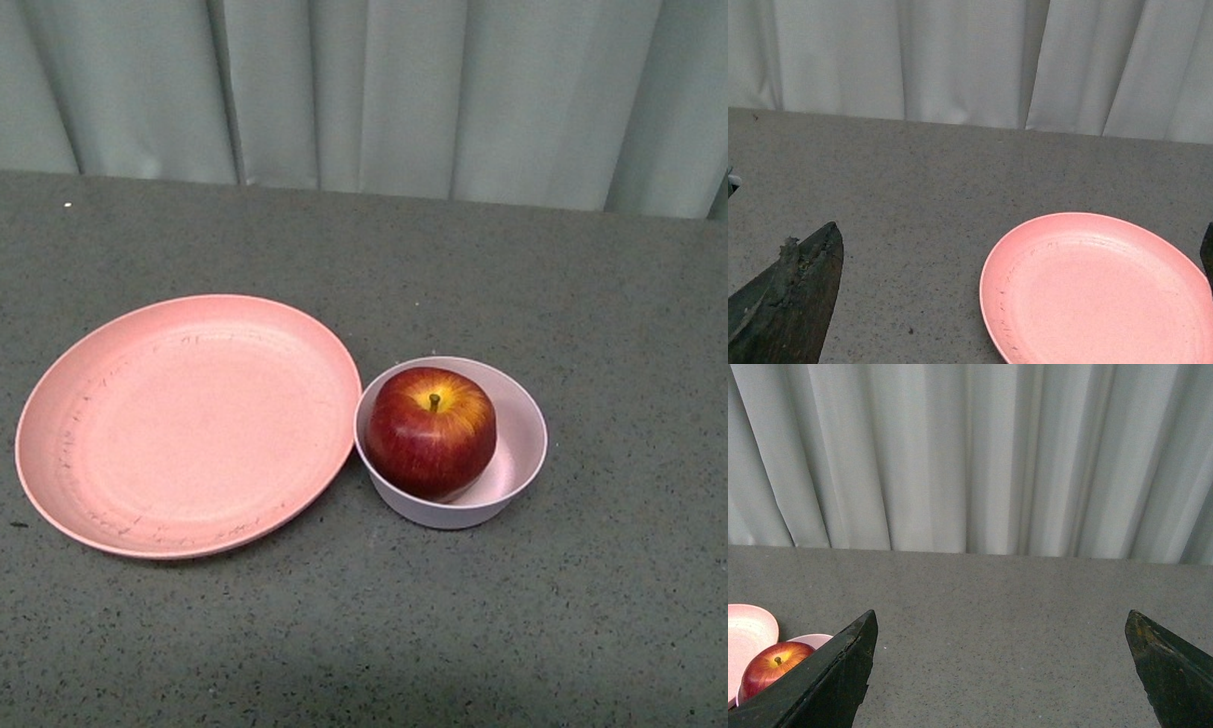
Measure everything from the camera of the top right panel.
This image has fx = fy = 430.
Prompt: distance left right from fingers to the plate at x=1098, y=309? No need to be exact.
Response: 4in to the right

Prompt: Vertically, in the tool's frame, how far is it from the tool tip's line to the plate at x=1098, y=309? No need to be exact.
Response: 11in down

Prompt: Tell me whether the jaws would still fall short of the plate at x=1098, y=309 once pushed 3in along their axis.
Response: yes

